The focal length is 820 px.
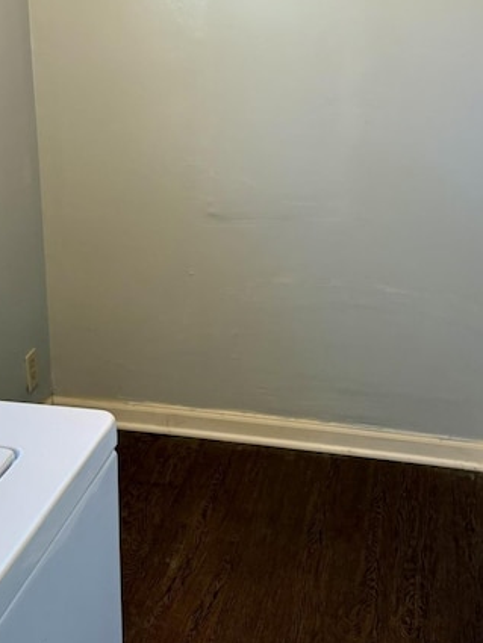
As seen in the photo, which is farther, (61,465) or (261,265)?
(261,265)

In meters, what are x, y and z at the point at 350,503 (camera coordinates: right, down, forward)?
(0.31, 0.51, 2.44)

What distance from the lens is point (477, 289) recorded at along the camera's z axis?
2.41 metres

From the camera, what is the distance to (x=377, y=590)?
2.12 m

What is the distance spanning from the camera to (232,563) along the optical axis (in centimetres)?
221

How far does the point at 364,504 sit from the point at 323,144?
1.04 m

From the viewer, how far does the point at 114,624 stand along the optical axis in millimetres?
1154

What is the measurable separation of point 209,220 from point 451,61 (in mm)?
854

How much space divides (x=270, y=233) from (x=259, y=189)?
0.46ft

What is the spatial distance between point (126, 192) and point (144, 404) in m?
0.72

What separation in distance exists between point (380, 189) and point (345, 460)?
2.84 ft

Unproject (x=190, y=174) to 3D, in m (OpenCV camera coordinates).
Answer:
(-0.16, -0.45, 2.47)

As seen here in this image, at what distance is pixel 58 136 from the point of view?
2.50 metres

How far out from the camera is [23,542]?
858mm

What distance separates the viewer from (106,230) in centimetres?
259

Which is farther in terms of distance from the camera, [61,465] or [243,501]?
[243,501]

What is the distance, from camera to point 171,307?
2.65m

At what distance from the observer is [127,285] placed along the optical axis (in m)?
2.65

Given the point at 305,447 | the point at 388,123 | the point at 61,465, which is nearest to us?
the point at 61,465

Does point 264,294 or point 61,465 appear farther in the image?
point 264,294

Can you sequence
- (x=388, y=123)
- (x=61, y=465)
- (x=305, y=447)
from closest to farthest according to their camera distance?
(x=61, y=465), (x=388, y=123), (x=305, y=447)

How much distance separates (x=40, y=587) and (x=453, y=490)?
1.82 meters

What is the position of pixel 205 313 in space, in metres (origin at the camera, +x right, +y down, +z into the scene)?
(-0.12, -0.03, 2.63)
